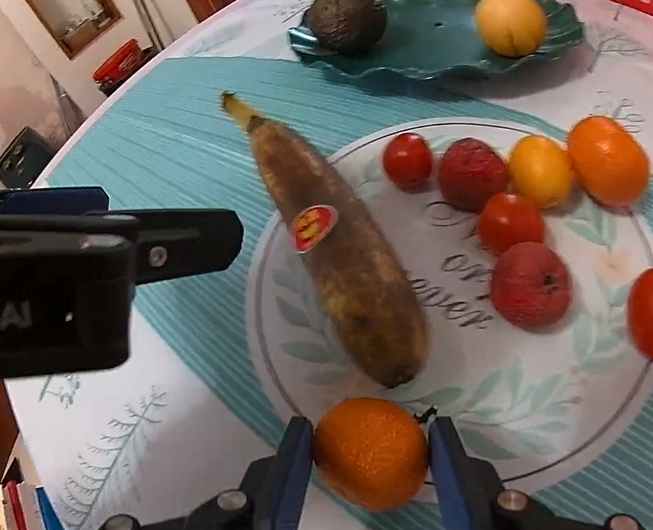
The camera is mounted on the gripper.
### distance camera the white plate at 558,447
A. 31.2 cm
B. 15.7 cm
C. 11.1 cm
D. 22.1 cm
C.

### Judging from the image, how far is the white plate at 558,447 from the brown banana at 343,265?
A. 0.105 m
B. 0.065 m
A.

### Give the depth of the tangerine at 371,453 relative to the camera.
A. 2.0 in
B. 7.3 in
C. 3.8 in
C.

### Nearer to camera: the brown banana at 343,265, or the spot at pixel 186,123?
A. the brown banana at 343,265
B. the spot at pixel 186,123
A.

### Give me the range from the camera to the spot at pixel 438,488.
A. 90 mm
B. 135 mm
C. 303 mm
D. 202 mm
A.

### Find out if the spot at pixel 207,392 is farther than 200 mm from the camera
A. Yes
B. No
B.

